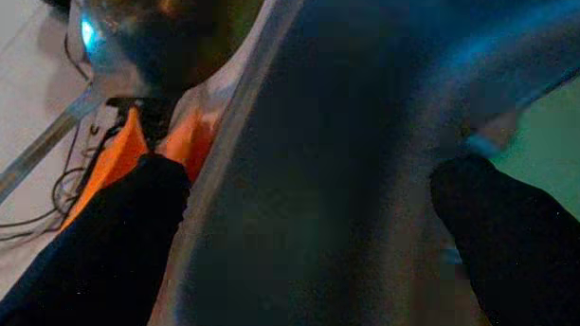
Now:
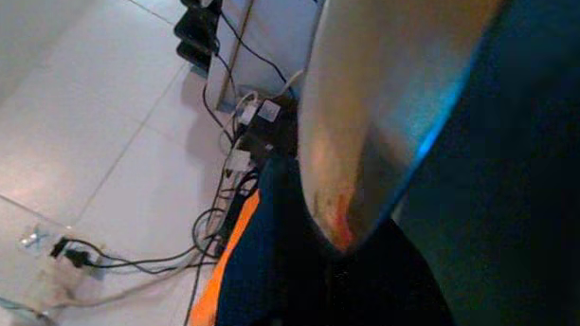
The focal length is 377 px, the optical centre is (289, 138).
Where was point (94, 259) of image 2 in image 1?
out of view
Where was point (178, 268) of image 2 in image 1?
[35, 233]
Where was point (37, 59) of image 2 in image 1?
out of view
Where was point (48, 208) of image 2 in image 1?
out of view
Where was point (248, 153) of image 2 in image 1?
[116, 109]
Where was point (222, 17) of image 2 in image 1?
out of view
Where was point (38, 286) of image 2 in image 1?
out of view
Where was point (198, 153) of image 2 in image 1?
[59, 108]
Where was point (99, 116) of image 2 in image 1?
out of view
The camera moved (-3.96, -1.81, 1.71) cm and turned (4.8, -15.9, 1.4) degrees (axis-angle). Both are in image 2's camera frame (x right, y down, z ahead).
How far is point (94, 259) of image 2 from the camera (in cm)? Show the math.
In image 1: out of view, so can't triangulate
Depth ≈ 75.4 cm
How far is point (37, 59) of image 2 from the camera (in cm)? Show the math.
In image 1: out of view, so can't triangulate
Depth ≈ 87.2 cm
